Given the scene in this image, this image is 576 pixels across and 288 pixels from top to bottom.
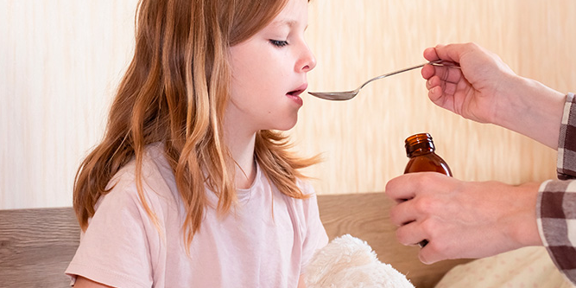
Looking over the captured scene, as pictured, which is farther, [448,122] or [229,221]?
[448,122]

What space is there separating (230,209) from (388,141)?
2.87ft

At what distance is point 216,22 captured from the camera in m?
1.02

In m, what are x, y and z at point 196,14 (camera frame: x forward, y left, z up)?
(1.02, 0.14, 0.20)

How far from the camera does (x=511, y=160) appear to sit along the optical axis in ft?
6.90

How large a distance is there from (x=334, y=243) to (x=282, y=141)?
1.74 feet

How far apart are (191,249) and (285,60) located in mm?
321

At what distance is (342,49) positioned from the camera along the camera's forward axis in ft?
5.66

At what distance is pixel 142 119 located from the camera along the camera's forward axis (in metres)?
1.04

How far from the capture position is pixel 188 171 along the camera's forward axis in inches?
39.4

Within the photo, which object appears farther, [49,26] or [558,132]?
[49,26]

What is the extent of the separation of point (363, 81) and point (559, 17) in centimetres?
73

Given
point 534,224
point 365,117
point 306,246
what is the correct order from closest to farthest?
point 534,224 < point 306,246 < point 365,117

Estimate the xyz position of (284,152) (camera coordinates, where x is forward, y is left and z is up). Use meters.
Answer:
(1.26, 0.01, -0.02)

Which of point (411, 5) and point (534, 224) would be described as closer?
point (534, 224)

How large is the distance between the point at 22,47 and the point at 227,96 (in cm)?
42

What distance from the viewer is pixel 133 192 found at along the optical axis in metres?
0.94

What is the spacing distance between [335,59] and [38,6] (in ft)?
2.51

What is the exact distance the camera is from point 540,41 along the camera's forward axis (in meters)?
2.08

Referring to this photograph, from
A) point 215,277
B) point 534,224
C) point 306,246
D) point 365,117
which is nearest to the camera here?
point 534,224

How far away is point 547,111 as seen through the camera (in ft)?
3.37

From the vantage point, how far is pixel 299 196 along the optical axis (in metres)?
1.17

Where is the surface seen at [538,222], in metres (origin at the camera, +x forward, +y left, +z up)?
(0.65, -0.24, -0.08)
